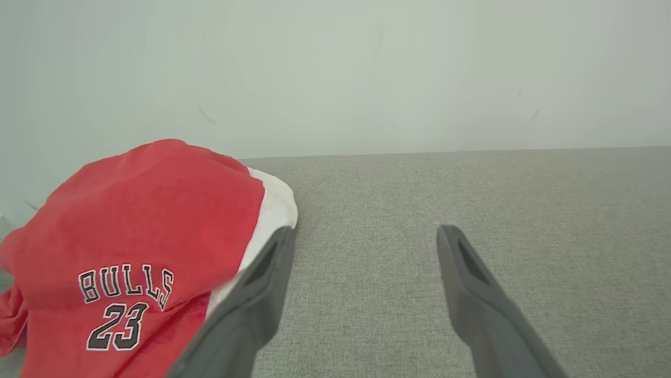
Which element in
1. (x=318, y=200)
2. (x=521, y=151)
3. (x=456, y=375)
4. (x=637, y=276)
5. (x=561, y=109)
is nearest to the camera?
(x=456, y=375)

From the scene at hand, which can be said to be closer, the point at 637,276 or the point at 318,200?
the point at 637,276

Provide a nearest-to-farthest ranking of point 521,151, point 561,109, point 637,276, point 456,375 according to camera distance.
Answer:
point 456,375, point 637,276, point 521,151, point 561,109

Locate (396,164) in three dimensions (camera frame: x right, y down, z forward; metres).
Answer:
(0.076, -0.030, 0.441)

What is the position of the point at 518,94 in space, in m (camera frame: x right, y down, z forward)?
(0.304, -0.158, 0.582)

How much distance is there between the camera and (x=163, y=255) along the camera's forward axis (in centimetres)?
24.9

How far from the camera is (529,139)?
2.012 ft

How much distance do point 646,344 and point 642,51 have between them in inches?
21.25

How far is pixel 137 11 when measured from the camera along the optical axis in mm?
600

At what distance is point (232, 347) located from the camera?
6.8 centimetres

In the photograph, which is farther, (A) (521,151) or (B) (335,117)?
(B) (335,117)

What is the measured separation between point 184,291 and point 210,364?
0.198 meters

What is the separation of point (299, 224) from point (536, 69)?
476mm

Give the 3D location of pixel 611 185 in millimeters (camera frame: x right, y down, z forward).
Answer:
(290, -5, 347)

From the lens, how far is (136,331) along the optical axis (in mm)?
226

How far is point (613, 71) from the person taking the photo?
54.6cm

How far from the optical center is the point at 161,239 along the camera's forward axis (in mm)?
257

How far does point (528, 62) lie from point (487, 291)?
1.951 feet

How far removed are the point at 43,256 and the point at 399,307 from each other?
0.247 meters

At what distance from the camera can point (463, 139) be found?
62.8cm

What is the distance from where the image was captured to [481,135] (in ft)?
2.035

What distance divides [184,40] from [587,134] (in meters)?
0.702
